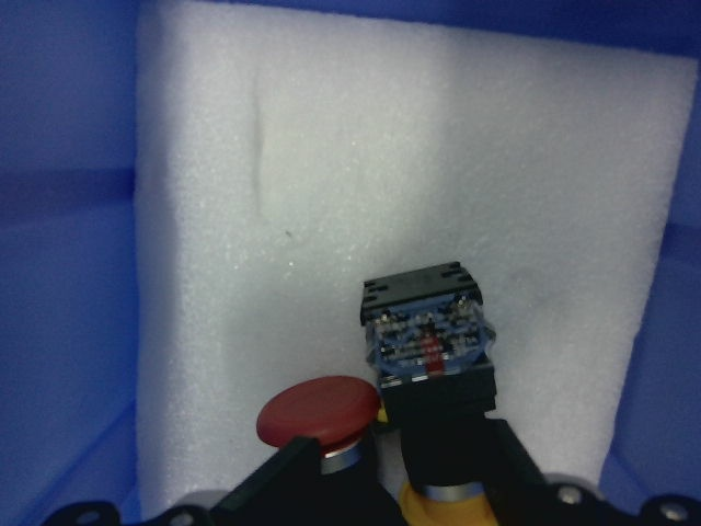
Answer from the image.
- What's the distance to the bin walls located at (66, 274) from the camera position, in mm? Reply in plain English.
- The bin walls located at (66, 274) sits 150 millimetres from the camera.
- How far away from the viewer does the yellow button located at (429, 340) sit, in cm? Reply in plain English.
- Seen from the camera, the yellow button located at (429, 340) lies at a depth of 15 centimetres.
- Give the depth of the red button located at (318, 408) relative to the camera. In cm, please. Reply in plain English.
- The distance from the camera to the red button located at (318, 408) is 16 centimetres.
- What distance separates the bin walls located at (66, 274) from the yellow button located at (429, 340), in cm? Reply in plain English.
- Measured in 3D, the distance from the bin walls located at (66, 274) to the yellow button located at (429, 340) is 11 centimetres.
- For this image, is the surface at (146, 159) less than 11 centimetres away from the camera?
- no
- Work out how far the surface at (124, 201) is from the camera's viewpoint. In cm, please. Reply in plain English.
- The distance between the lens and the surface at (124, 201) is 18 centimetres.
